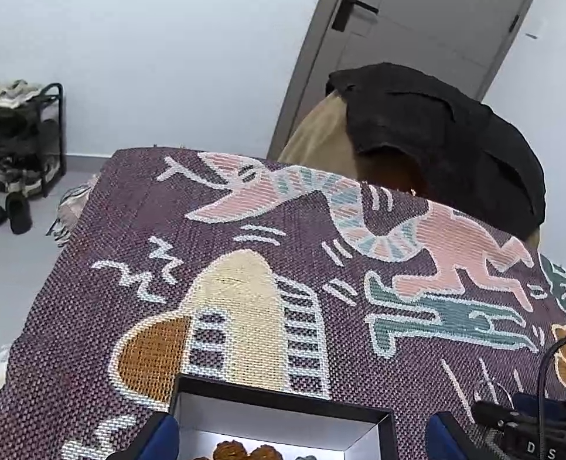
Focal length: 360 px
### So is the surface at [423, 114] further from the camera than 30 centimetres, would you say? Reply YES or NO.
YES.

### Between the surface at [402, 405] and the black garment near [443, 138], which is nearer the lens?
The surface at [402, 405].

### what's the real distance the surface at [228, 73] to the black garment near [443, 138]
Round it.
114 centimetres.

### Tell me how far into the scene the surface at [228, 73] sits, measured from the camera. Round it.
146 centimetres.

